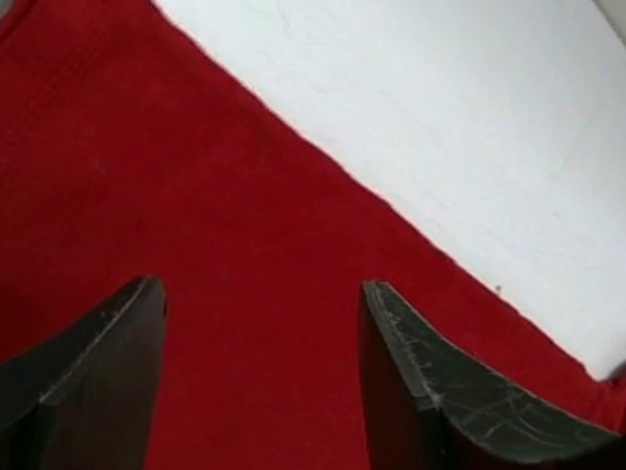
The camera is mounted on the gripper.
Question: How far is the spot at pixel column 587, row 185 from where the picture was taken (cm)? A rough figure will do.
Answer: About 40 centimeters.

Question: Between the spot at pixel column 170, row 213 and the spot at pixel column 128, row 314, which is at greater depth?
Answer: It's the spot at pixel column 170, row 213.

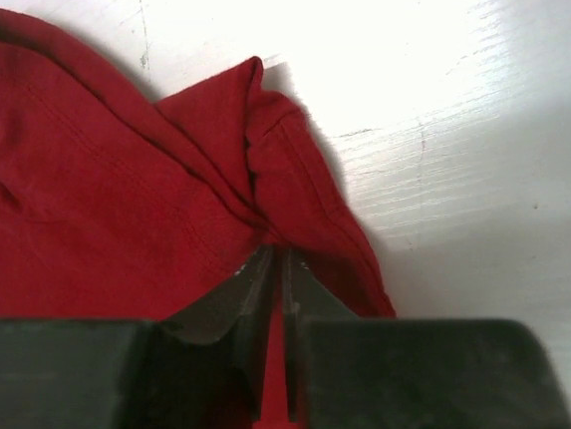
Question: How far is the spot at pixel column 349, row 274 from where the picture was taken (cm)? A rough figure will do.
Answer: About 13 centimeters.

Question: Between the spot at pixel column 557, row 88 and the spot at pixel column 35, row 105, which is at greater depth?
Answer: It's the spot at pixel column 35, row 105.

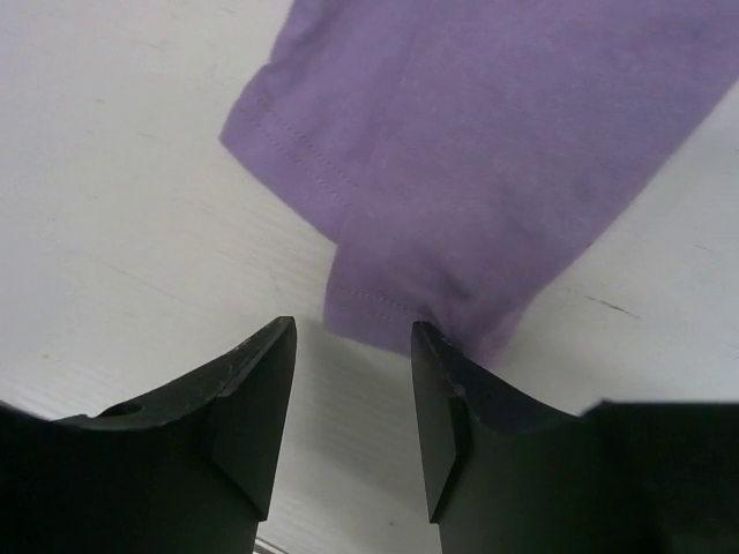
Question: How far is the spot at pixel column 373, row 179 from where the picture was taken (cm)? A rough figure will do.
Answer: About 15 centimeters.

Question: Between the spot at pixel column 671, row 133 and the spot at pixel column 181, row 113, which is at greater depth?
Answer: It's the spot at pixel column 181, row 113.

